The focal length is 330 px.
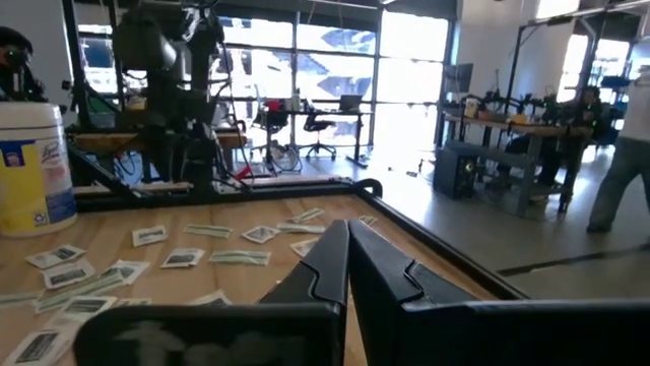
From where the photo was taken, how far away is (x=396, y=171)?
469.6 centimetres

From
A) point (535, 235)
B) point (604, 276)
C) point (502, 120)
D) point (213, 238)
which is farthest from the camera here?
point (502, 120)

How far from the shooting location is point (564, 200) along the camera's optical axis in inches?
130.52

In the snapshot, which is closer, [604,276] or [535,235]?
[604,276]

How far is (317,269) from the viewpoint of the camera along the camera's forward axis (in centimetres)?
7.1

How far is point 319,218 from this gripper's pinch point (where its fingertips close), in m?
0.568

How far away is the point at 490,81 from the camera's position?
14.529 feet

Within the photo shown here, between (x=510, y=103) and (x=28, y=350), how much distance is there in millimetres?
4193

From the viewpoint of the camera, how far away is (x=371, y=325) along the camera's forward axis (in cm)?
8.1

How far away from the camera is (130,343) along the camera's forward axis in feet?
0.110

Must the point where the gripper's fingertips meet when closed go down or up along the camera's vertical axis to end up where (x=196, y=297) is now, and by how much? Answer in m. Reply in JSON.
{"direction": "down", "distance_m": 0.127}

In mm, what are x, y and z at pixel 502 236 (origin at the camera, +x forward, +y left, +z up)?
(2699, -1465, -461)

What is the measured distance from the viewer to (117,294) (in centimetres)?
40.6

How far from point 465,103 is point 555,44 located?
5.375 ft

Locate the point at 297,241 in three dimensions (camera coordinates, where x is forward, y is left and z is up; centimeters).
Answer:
(57.0, 4.6, -10.5)

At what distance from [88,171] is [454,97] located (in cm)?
436.7

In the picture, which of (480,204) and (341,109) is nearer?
(480,204)

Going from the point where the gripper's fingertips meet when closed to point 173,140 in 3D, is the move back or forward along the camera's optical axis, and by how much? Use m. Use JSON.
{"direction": "forward", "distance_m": 0.375}

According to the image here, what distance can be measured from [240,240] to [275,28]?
184.20 inches

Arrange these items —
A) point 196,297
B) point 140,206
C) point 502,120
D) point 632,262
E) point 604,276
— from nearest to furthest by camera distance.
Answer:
point 196,297, point 140,206, point 604,276, point 632,262, point 502,120

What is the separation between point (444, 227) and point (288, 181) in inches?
90.94

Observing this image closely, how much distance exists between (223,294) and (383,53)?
198.80 inches

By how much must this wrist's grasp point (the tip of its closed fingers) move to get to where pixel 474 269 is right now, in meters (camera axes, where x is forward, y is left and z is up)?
(0.366, -0.208, -0.111)

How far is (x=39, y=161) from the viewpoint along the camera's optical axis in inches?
20.48

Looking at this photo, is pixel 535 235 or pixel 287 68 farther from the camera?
pixel 287 68

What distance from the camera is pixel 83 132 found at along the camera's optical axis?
1633mm

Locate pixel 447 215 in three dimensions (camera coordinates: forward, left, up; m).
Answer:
(3.139, -1.175, -0.331)
